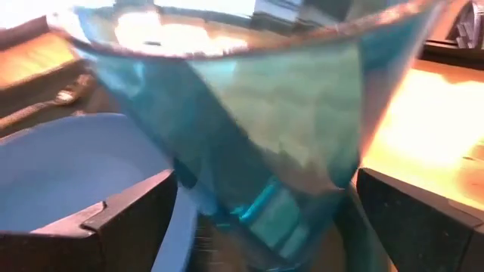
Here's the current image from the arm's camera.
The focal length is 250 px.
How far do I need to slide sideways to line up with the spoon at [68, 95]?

About 24.7 cm to the left, I think.

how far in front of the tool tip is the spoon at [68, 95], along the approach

Roughly 22.5 cm ahead of the tips.

